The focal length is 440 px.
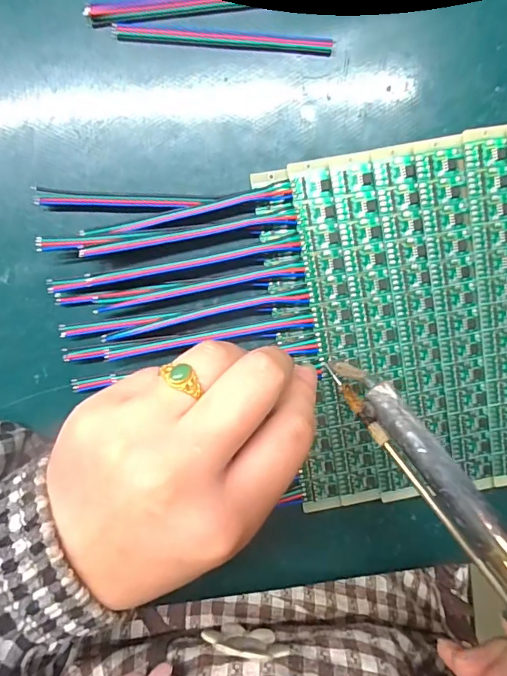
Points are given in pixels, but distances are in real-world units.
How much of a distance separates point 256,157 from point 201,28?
6.0 cm

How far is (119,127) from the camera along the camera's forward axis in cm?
20.0

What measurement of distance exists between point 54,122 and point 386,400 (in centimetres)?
18.7

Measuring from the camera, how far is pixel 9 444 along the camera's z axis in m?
0.181

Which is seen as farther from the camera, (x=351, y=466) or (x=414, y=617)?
(x=414, y=617)

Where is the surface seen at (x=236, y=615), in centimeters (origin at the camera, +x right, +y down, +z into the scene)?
(-0.9, 15.4, 24.7)

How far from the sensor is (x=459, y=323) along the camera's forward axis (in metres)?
0.207

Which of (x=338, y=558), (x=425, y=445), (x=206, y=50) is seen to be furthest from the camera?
(x=338, y=558)

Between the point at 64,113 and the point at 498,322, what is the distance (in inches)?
8.61

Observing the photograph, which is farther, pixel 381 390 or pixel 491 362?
pixel 491 362

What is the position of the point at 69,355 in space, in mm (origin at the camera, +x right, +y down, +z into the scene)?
(-84, 8, 203)

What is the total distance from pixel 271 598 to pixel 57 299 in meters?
0.200

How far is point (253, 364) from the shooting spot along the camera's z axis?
15.2cm

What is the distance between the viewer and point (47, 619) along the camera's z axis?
0.152 m

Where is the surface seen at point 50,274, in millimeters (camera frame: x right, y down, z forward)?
(-93, -29, 203)

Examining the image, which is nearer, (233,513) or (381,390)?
(233,513)

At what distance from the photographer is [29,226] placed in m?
0.202

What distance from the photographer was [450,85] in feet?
0.683

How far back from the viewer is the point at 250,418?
0.145 metres

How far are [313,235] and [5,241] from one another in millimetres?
140

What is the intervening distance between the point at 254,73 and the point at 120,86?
0.198ft

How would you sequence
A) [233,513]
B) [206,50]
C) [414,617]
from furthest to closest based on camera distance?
1. [414,617]
2. [206,50]
3. [233,513]

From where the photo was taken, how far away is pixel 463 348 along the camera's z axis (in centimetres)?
20.8
